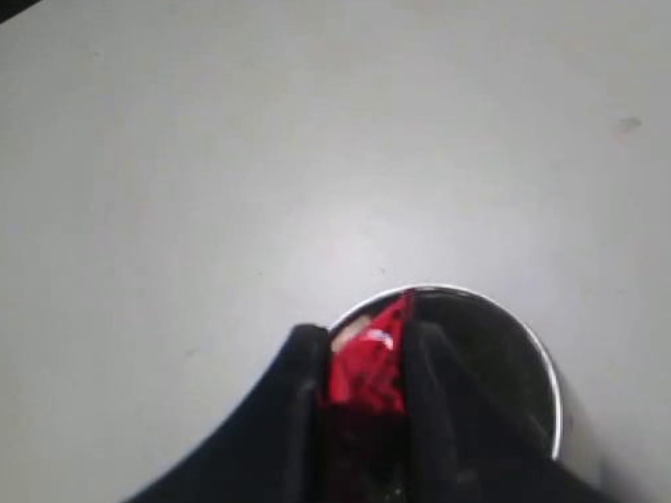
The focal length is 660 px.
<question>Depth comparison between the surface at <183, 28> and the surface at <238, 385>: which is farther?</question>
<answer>surface at <183, 28></answer>
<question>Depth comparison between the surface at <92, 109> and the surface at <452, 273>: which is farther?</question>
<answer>surface at <92, 109></answer>
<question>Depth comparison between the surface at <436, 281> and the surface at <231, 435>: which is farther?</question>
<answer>surface at <436, 281></answer>
